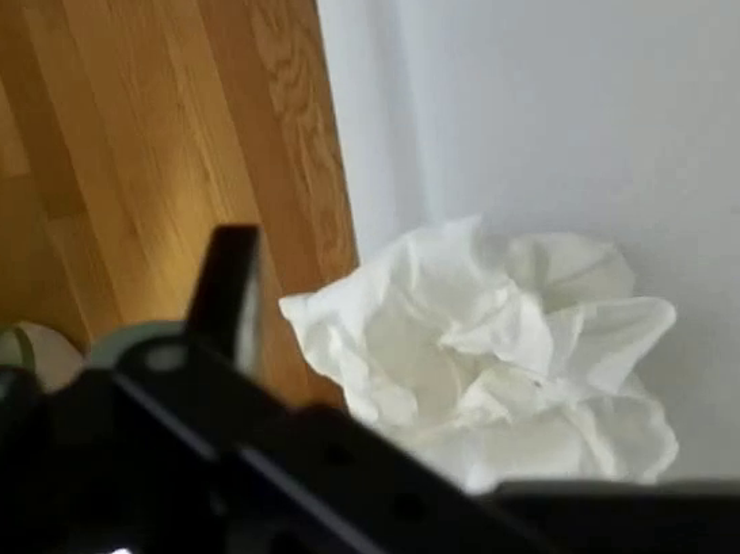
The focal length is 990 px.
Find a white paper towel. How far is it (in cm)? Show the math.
Pixel: (483, 335)
Edge pixels: (308, 362), (652, 345)
Size in the image = √((652 - 308)² + (362 - 345)²) = 344 px
True size ≈ 9.1 cm
Depth = focal length × true size / size in the image = 990 × 9.1 / 344 = 26.2 cm
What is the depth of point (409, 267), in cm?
26.4
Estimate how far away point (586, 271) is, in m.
0.261
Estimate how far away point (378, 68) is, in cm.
25.7
